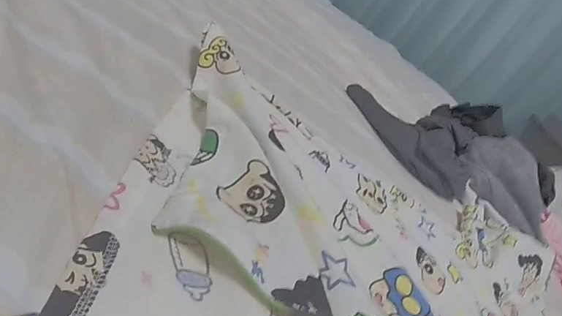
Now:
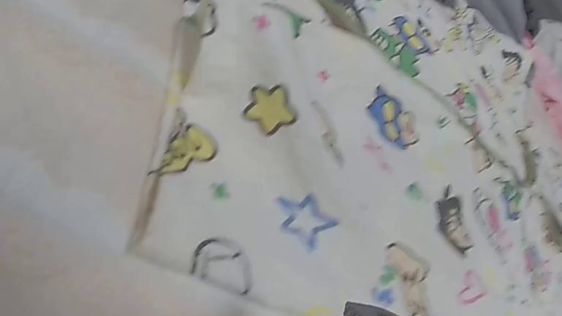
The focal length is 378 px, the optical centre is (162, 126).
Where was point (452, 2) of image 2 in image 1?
[459, 196]
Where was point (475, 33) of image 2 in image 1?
[487, 237]
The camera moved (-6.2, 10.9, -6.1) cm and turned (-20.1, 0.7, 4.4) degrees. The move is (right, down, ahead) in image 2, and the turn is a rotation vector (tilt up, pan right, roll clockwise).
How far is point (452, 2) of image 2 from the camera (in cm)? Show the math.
Same point in image 1: (459, 196)
Lens distortion: too large to triangulate
Depth ≈ 49.7 cm
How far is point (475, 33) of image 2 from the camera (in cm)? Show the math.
Same point in image 1: (487, 237)
Lens distortion: too large to triangulate
Depth ≈ 45.0 cm
